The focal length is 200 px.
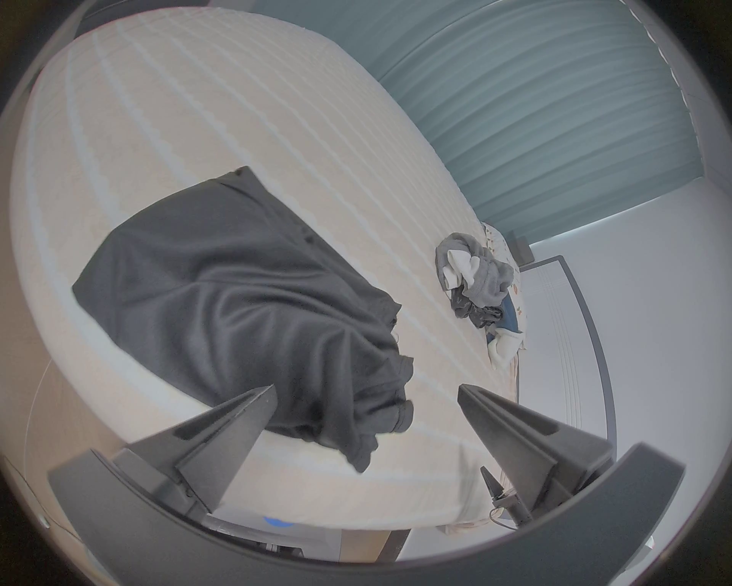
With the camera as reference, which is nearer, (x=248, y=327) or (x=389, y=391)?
(x=248, y=327)

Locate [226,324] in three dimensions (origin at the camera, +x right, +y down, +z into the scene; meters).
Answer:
(-0.094, 0.021, 0.117)

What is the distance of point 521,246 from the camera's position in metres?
1.300

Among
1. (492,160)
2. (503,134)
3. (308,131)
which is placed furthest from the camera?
(492,160)

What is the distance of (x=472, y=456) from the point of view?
1.171 ft

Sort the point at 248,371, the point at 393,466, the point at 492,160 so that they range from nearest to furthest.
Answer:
the point at 248,371 < the point at 393,466 < the point at 492,160

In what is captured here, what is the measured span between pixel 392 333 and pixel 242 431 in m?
0.234

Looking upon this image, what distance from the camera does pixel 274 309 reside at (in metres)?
0.132

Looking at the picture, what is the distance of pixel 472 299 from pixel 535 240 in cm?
159.2

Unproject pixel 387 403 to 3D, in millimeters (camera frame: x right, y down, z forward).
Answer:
(25, 123, 202)

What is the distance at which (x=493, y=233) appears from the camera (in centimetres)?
108.6

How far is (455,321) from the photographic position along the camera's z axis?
0.438 m

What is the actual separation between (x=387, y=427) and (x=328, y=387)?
0.091 metres

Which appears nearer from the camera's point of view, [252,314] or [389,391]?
[252,314]

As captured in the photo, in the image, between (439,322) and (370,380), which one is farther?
(439,322)

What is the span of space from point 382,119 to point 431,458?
2.962ft

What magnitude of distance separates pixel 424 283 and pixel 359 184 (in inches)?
8.71

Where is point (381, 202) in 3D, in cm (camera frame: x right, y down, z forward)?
(3.1, -17.1, 35.3)

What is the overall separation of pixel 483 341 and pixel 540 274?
38.82 inches

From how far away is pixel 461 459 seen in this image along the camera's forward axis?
0.323 metres

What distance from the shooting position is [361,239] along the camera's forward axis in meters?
0.285

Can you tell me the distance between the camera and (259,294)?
0.434 feet

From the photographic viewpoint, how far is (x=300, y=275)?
0.157 m
